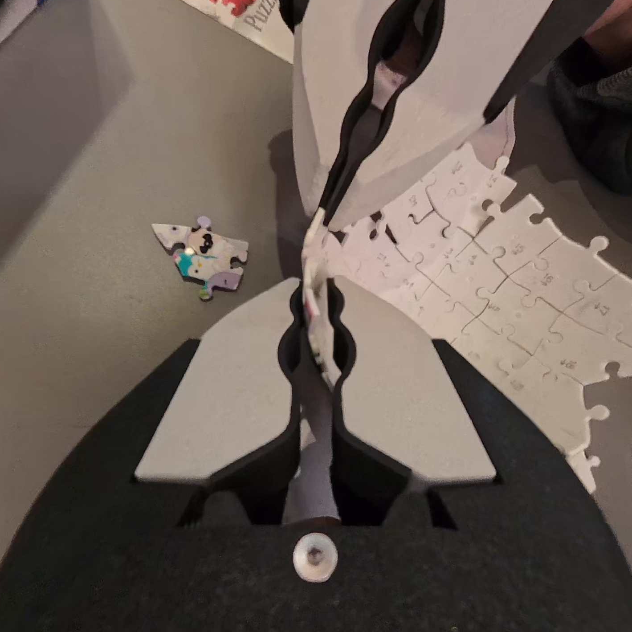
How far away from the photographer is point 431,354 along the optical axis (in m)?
0.090

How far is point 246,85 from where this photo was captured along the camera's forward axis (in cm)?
18.2

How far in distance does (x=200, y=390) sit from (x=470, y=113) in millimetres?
104

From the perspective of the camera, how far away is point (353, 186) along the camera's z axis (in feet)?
0.361

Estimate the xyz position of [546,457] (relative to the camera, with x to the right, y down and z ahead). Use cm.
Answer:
(4.2, 2.6, 6.6)

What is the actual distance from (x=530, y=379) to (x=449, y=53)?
13.0 cm

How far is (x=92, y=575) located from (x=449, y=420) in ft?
0.211

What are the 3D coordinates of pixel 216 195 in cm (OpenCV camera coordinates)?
(-4.6, -5.6, 16.6)

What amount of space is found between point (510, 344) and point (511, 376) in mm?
15

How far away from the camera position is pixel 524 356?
16.0 cm

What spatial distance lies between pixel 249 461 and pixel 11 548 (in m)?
0.036

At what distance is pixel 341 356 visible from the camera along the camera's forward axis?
0.102m

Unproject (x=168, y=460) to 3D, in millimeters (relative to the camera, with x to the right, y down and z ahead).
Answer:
(-27, 26, 67)

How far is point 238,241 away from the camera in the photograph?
0.161 meters

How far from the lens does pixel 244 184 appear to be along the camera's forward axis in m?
0.171

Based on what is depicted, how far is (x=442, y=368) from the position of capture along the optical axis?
0.086 m

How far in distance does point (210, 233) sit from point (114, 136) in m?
0.060

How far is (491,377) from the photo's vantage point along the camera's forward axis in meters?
0.166
